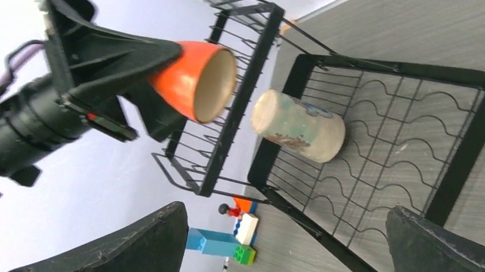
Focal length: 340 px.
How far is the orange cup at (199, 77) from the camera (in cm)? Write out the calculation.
True span: about 6.0 cm
Edge pixels: (176, 109), (223, 47)
Apparent span = sqrt((223 - 176)^2 + (109 - 47)^2) = 78 px
Depth = focal length * true span / apparent span = 340 * 6.0 / 78 = 26.2 cm
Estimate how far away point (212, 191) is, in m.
0.45
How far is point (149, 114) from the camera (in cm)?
32.0
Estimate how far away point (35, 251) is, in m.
0.67
